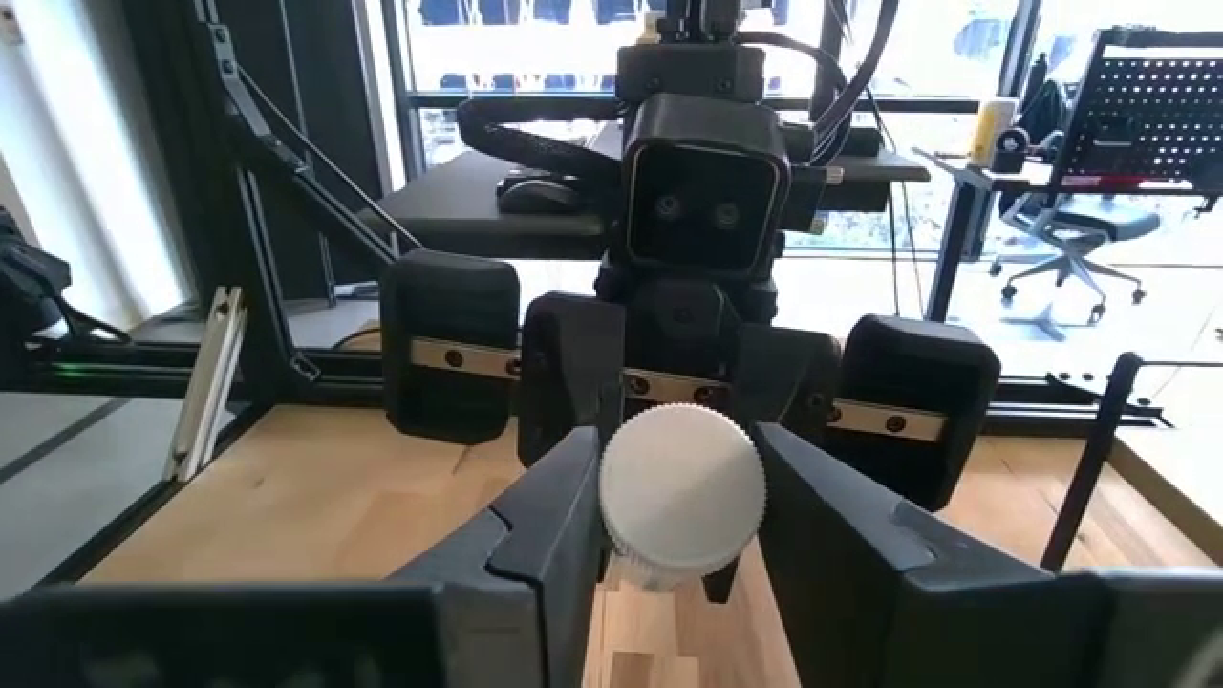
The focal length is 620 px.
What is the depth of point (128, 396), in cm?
53.5
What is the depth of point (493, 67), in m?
3.244
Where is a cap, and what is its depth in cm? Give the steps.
Location: (683, 484)
Endpoints: (674, 404), (690, 577)
Span in pixels = √((690 − 674)² + (577 − 404)²) = 174 px
Real span ≈ 2.6 cm
Distance = focal length × real span ÷ span in pixels = 620 × 2.6 ÷ 174 = 9.3 cm
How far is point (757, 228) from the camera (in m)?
0.188
